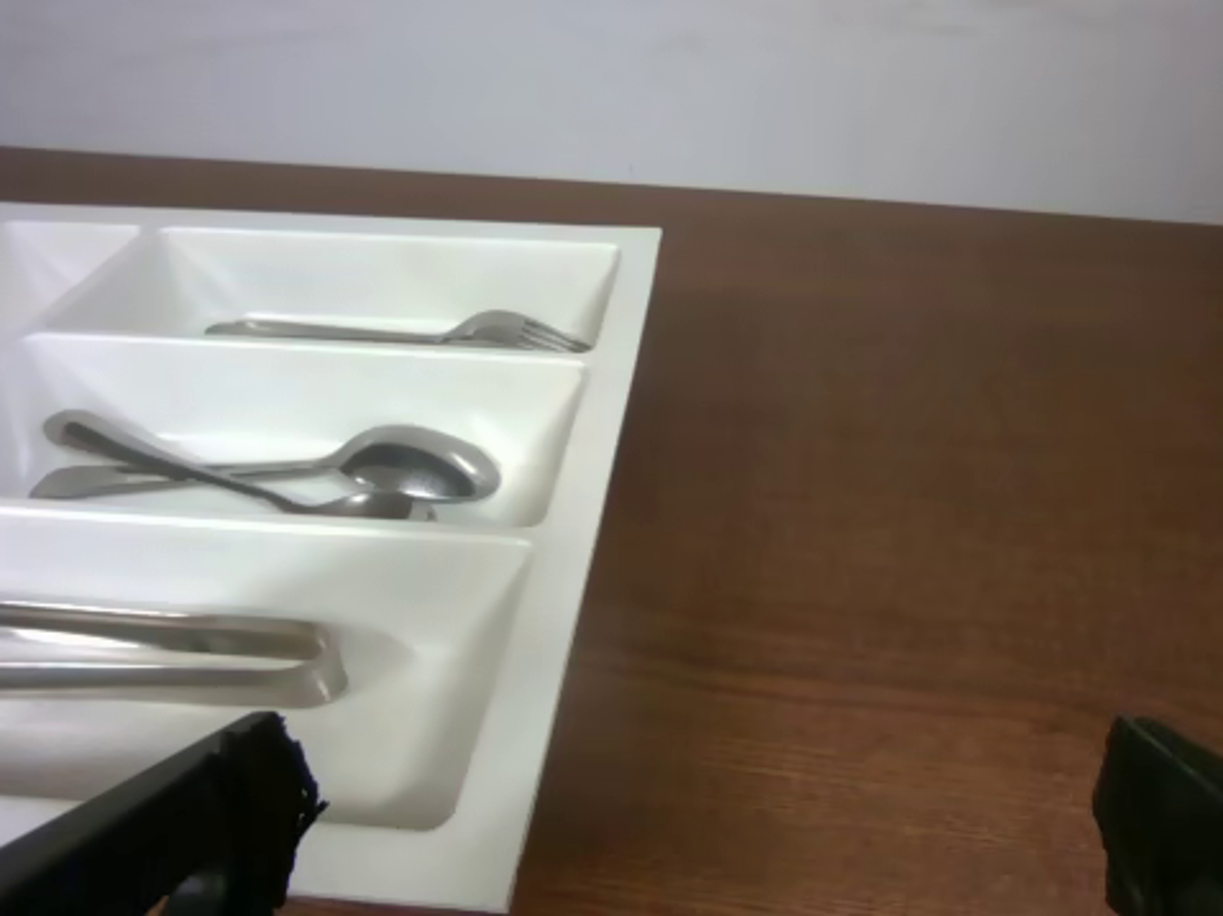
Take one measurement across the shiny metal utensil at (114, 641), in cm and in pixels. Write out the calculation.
Physical span ≈ 3.5 cm
Edges: (113, 698), (116, 606)
Span in pixels = √((116 - 113)² + (698 - 606)²) = 92 px
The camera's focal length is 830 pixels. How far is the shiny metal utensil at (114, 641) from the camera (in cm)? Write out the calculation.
Distance = focal length · physical span / span in pixels = 830 · 3.5 / 92 = 31.6 cm
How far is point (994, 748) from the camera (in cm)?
27.7
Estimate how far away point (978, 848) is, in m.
0.251
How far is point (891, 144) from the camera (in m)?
0.569
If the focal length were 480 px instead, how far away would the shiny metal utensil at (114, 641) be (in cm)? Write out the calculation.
Distance = focal length · physical span / span in pixels = 480 · 3.5 / 92 = 18.3 cm
